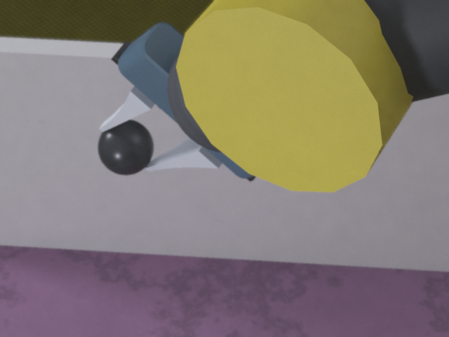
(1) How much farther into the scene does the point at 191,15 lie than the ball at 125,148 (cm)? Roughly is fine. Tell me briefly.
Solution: Close to 188 cm.
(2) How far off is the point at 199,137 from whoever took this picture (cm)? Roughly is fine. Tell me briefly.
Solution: I'd say 65 cm.
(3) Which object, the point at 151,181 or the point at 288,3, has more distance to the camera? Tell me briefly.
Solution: The point at 151,181 lies farther out.
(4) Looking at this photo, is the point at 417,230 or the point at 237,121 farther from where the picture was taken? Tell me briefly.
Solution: The point at 417,230 lies farther out.
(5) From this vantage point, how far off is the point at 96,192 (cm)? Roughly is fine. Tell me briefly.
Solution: About 111 cm from the camera.
